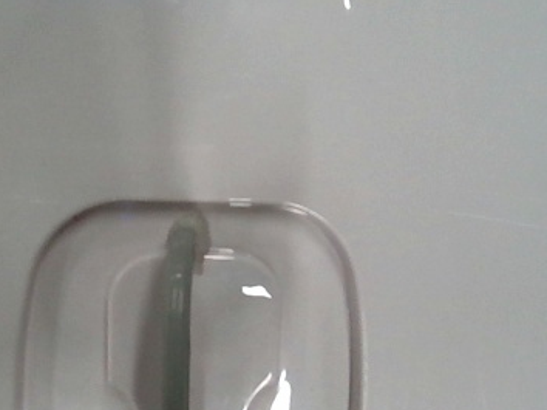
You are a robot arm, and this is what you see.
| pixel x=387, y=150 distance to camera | 17 cm |
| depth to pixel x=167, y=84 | 16 cm |
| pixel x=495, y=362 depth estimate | 18 cm |
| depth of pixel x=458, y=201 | 18 cm |
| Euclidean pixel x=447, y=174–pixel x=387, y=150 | 2 cm |
